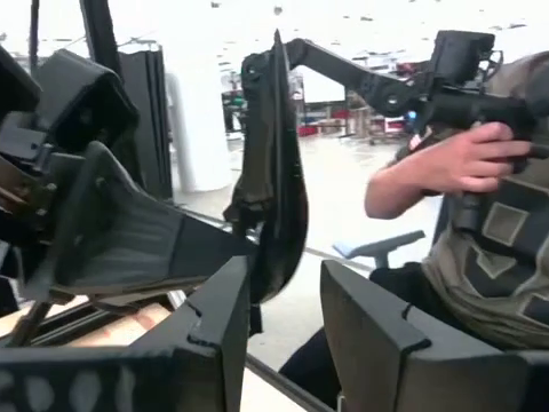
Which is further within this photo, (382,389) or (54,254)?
(54,254)

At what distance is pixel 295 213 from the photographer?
0.15m

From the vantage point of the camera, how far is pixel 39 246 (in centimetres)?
14.5

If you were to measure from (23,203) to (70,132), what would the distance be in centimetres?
6.1

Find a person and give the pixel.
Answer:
[508,218]

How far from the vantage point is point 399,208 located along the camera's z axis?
0.62 metres

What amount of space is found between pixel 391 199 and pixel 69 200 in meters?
0.54

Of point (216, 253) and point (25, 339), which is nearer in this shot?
point (216, 253)

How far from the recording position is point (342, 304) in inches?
3.41

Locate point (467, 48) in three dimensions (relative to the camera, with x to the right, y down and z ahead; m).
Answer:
(0.241, -0.197, 0.477)

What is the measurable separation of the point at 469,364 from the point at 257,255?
11.6 cm

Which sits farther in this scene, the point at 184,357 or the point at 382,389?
the point at 382,389

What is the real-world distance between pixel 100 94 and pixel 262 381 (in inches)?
16.05

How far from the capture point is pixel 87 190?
0.14 m

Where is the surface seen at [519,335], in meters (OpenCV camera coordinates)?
(0.435, 0.231, 0.676)

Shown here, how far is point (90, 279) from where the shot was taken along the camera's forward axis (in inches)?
5.71

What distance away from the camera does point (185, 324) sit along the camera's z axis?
0.214ft

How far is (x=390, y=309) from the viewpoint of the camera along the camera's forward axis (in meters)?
0.07
